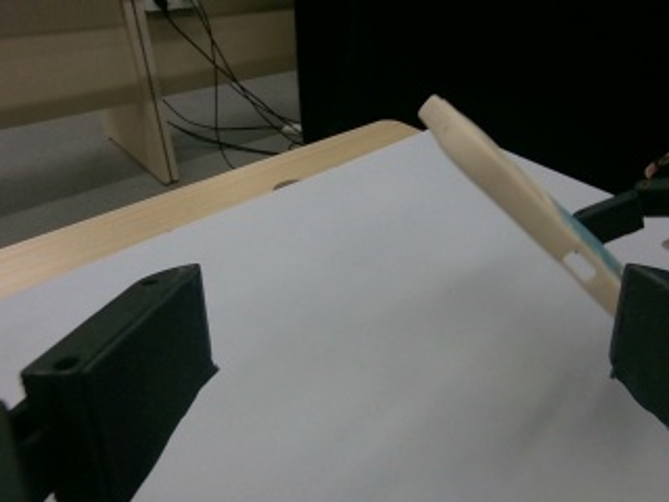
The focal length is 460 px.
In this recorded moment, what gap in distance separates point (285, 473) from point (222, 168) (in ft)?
5.644

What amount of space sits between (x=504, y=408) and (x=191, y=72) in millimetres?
1648

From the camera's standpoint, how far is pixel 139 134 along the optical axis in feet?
5.842

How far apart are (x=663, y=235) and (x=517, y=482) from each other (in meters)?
0.324

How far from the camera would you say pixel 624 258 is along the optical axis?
396 millimetres

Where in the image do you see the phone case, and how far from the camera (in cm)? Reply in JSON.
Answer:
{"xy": [517, 199], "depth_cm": 15.0}

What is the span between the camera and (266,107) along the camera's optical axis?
2.245m

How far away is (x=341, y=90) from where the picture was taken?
1454 millimetres

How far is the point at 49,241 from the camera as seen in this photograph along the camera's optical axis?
0.442 m

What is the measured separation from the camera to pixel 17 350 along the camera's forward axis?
0.317 metres

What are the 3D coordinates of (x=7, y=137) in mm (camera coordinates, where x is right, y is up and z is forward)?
(-1391, 487, 2050)

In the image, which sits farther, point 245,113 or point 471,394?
point 245,113

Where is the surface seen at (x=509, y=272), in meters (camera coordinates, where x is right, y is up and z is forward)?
(0.152, -0.019, 0.384)

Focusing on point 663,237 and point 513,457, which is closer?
point 513,457

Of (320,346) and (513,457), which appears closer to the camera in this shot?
(513,457)

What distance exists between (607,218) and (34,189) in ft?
6.421

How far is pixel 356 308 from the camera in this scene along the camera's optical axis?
350 mm

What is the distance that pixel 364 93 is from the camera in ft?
4.789
